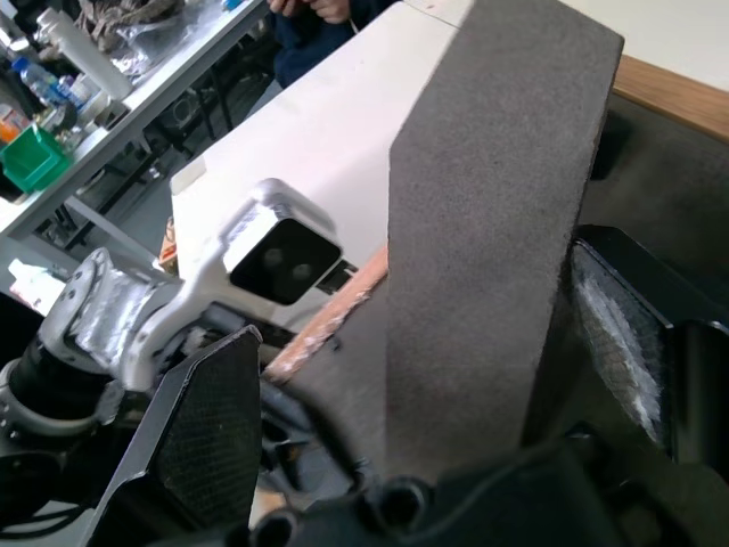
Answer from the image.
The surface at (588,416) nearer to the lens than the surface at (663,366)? no
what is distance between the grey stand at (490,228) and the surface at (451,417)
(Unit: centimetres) 4.2 centimeters
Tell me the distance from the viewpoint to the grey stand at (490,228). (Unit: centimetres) 8.9 centimeters
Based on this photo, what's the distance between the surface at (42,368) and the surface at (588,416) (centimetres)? 27.2 centimeters
